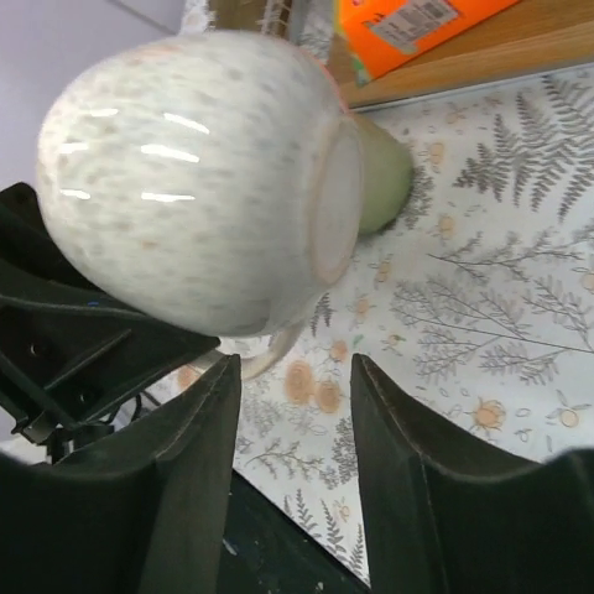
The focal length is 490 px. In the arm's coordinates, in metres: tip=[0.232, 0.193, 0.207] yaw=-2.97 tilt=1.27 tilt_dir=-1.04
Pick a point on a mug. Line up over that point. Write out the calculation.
Mug: at (189, 186)
Where the gripper would land: (558, 388)
Error right in the picture ≈ 0.008 m, after correcting for the viewing angle (in raw pixels, the point is left of the landing spot)
Error up in the picture ≈ 0.042 m
Picture right, in the arm's axes = (cos(yaw), sin(yaw)) = (cos(-2.97), sin(-2.97)) = (-0.985, -0.171)
Picture up, in the arm's axes = (-sin(yaw), cos(yaw)) = (0.171, -0.985)
Move = error right × picture right + error up × picture up = 0.008 × (-0.985, -0.171) + 0.042 × (0.171, -0.985) = (-0.001, -0.043) m
Goal = tip + move = (0.232, 0.193) + (-0.001, -0.043) = (0.231, 0.150) m
Length of the move = √((-0.001)² + (-0.043)²) = 0.043 m
Lined up before moving (within 0.02 m)? 0.043 ≥ 0.02, so no
